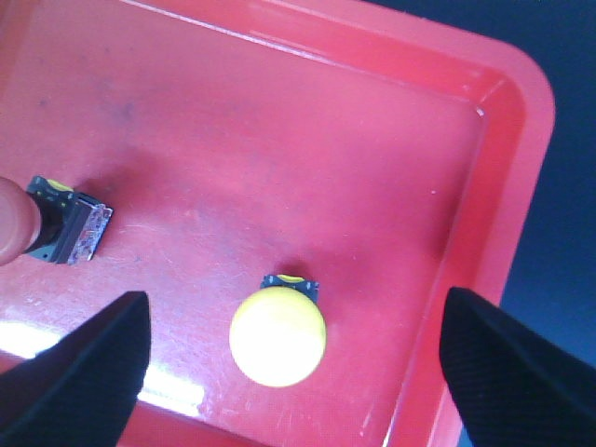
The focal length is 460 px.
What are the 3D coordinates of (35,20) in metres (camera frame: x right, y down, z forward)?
(-0.154, -0.111, 0.273)

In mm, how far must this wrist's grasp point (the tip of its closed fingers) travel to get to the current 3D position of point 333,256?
139

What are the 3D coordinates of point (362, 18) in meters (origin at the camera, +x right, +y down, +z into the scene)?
(0.033, -0.098, 0.237)

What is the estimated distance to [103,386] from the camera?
83mm

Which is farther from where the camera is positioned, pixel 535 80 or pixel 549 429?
pixel 535 80

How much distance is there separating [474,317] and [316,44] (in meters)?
0.198

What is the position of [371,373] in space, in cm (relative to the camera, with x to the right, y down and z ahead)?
(4.0, 9.1, 25.4)

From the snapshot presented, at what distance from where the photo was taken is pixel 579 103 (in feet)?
0.859

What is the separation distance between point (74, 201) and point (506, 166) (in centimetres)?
21.3

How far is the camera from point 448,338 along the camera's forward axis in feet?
0.348

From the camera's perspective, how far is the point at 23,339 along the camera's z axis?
10.21 inches

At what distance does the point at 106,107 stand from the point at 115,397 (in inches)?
8.55

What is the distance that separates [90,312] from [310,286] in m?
0.129

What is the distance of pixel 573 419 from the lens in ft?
0.217

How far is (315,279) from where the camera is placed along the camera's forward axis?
10.13 inches

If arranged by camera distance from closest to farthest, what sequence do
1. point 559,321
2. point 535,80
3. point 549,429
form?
point 549,429 < point 535,80 < point 559,321

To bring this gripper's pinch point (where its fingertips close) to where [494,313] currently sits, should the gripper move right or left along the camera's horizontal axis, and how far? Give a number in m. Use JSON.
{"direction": "right", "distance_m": 0.043}

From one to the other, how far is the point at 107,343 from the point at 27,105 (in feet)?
0.766

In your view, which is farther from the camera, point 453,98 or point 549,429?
point 453,98

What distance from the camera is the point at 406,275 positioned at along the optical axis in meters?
0.257

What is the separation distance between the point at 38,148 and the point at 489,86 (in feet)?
0.827

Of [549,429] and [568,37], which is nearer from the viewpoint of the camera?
[549,429]

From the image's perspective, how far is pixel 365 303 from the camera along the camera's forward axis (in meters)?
0.256

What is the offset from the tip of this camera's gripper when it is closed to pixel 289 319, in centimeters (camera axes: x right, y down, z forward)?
(-0.4, 1.4, 6.3)

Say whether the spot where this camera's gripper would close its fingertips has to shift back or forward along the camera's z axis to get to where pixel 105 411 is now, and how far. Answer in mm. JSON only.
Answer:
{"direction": "back", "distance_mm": 37}

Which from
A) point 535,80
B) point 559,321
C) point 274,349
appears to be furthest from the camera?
point 559,321

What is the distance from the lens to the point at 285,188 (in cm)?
26.2
